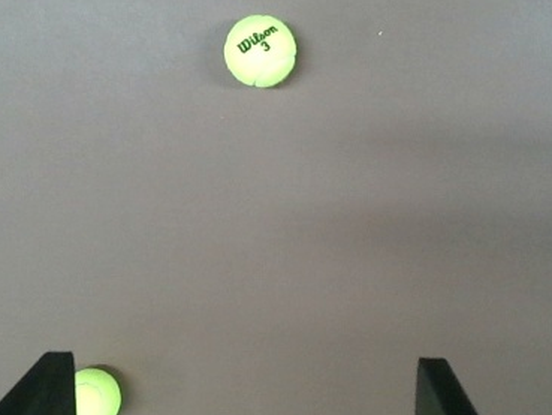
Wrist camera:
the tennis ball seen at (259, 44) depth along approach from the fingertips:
38.3 cm
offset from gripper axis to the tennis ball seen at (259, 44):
left by 1.2 cm and up by 14.6 cm
